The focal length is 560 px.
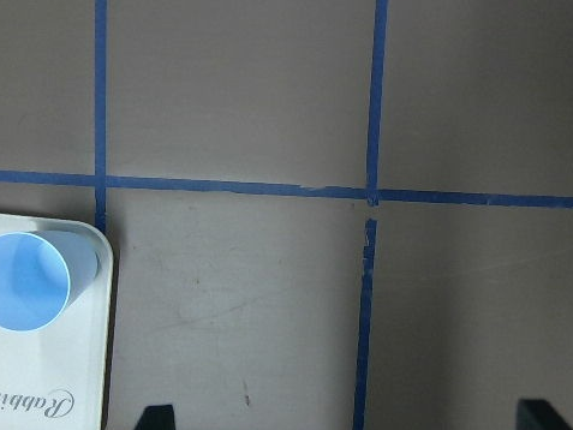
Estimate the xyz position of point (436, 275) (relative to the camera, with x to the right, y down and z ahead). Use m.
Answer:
(0.134, 0.054, 0.496)

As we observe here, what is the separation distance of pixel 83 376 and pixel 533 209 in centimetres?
43.3

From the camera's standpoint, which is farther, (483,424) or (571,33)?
(483,424)

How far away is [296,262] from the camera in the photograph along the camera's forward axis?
1.637ft

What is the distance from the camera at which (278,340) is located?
0.507 m

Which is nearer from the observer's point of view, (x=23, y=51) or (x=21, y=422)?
(x=23, y=51)

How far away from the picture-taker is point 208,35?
481mm

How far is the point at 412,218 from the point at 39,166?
0.333 metres

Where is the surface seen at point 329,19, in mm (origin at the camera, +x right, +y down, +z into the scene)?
(37, -167, 476)

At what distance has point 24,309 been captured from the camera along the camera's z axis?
45.5cm

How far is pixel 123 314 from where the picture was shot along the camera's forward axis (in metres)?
0.509

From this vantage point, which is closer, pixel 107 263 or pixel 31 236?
pixel 31 236

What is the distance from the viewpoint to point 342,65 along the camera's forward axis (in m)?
0.479

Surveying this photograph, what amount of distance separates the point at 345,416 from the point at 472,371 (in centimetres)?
12.3

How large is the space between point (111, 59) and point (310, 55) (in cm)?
17.2

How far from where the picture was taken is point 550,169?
48.3 cm

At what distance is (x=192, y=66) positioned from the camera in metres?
0.484

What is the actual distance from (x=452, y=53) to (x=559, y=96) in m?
0.100

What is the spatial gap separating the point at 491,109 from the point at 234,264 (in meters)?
0.263

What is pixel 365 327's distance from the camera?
0.503m

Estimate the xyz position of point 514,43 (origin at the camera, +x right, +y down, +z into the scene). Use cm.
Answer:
(19.6, -14.7, 47.3)
